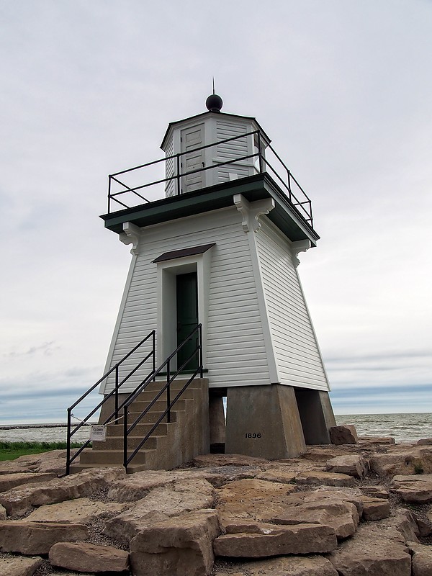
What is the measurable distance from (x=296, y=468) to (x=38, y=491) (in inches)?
134

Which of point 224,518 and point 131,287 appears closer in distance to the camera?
point 224,518

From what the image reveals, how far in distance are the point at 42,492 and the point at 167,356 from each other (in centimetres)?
551

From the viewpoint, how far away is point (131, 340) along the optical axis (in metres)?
11.5

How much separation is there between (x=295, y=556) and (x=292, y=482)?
2116mm

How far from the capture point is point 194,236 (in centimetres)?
1145

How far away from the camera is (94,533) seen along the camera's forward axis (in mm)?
4719

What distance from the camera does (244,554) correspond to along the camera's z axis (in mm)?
4074

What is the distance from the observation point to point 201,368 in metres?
10.2

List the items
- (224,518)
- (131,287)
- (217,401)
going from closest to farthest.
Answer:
1. (224,518)
2. (131,287)
3. (217,401)

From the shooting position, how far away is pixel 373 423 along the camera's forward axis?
149 feet

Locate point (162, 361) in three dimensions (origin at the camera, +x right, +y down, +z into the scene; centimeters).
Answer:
(-114, 157, 1098)

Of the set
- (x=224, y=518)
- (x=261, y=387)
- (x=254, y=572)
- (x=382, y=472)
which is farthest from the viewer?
(x=261, y=387)

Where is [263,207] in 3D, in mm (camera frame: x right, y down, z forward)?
(989, -1659, 10633)

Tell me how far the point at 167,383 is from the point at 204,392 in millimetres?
1609

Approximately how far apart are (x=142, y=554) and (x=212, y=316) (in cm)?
672

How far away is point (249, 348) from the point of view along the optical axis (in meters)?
9.96

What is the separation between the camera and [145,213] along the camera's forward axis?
1143 cm

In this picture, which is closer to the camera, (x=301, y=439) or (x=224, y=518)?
(x=224, y=518)

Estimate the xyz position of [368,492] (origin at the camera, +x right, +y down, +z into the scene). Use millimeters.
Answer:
(1639, 2205, 5539)

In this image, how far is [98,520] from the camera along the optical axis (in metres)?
4.97

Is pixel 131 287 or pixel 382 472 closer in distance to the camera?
pixel 382 472

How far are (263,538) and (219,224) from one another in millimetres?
7809
